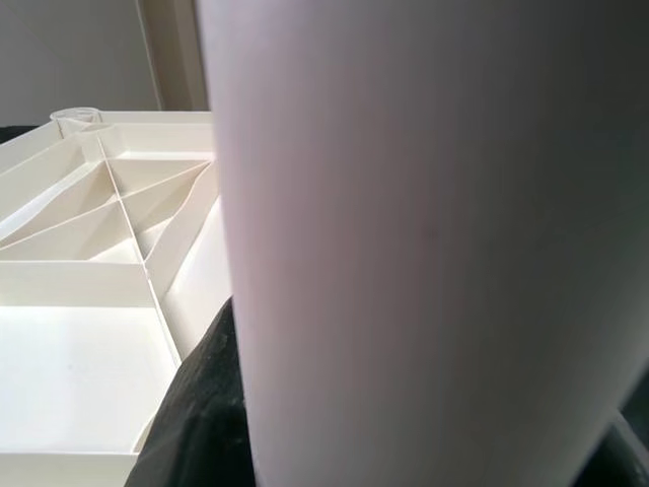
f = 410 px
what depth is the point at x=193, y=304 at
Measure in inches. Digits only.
8.3
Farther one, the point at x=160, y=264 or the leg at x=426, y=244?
point at x=160, y=264
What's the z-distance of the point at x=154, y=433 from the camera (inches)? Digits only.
2.5
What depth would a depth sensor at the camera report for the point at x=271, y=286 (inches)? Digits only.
2.4
